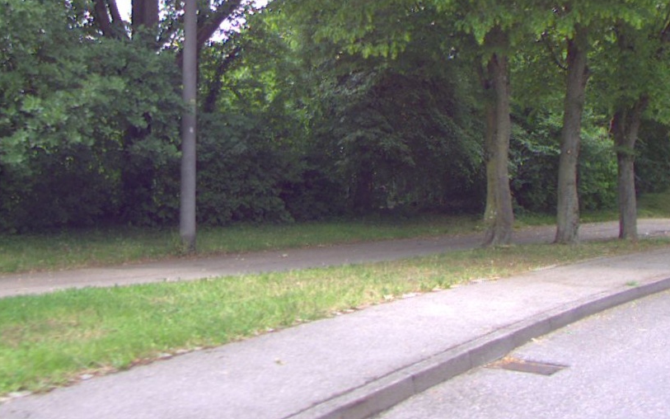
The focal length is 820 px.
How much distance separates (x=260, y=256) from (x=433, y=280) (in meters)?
5.09

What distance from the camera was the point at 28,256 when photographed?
14057mm

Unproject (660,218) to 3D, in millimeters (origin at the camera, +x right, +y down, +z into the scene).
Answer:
(9640, 191, 27682)

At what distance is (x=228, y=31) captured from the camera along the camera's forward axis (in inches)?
893

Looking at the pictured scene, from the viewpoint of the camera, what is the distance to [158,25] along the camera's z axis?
66.9ft

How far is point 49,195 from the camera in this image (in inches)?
691

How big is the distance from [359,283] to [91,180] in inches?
396

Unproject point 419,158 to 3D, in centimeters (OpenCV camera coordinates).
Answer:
(228, -140, 2422)

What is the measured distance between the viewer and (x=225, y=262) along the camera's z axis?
14.3 metres

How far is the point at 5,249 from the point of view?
14.8 metres

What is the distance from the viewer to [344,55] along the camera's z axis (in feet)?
51.9

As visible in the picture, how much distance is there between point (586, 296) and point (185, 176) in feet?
28.6

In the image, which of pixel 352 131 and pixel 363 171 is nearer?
pixel 352 131

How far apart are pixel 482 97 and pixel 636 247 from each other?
155 inches

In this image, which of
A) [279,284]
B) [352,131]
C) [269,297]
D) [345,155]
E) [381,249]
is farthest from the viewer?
[345,155]

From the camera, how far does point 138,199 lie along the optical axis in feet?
64.4

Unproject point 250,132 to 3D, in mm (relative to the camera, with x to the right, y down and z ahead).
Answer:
(-2112, -1855, 20496)

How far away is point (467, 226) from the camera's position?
23804mm

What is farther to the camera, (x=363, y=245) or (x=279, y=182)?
(x=279, y=182)

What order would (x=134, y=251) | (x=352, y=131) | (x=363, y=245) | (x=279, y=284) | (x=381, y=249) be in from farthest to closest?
(x=352, y=131) → (x=363, y=245) → (x=381, y=249) → (x=134, y=251) → (x=279, y=284)

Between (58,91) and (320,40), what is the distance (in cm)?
511

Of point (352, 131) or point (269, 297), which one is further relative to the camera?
point (352, 131)

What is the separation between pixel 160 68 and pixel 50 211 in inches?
186
